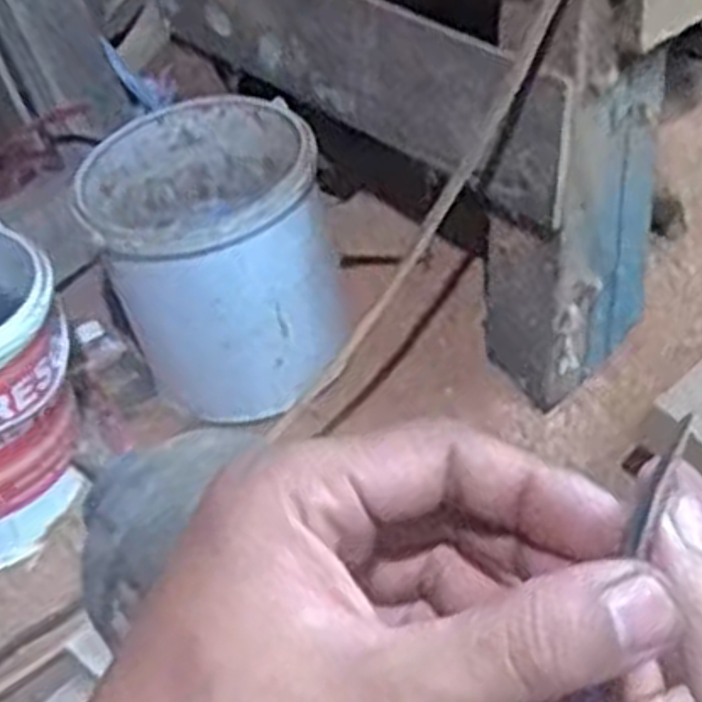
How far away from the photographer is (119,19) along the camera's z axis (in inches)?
54.41

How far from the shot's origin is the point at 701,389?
2.708 ft

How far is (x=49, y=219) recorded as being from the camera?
1.118 meters

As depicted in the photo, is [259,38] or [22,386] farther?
[259,38]

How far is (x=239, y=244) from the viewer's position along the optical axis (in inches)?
36.16

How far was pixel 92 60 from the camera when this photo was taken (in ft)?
3.888

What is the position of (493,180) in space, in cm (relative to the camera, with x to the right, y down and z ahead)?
(10.1, -12.1, 87.7)

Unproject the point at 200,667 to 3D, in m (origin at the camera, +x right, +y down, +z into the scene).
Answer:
(-0.028, 0.060, 0.241)

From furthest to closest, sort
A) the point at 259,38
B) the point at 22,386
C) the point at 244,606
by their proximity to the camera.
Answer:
the point at 259,38 > the point at 22,386 > the point at 244,606

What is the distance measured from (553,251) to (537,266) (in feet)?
0.086

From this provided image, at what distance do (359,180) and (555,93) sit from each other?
0.297 m

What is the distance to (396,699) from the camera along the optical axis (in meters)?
0.235

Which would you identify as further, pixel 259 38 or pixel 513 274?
pixel 259 38

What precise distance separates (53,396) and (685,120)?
1.745 feet

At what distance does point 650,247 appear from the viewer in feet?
3.130

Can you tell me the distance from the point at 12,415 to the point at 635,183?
1.547 ft

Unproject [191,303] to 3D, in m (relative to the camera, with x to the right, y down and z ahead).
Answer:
(-0.118, -0.036, 0.949)

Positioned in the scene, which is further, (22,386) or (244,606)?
(22,386)

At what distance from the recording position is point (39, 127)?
3.651 feet

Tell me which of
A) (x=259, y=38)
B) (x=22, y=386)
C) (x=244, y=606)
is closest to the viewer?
(x=244, y=606)

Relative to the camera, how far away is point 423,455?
0.268 m

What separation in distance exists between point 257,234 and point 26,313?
0.175 meters

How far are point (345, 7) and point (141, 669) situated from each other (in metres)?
0.780
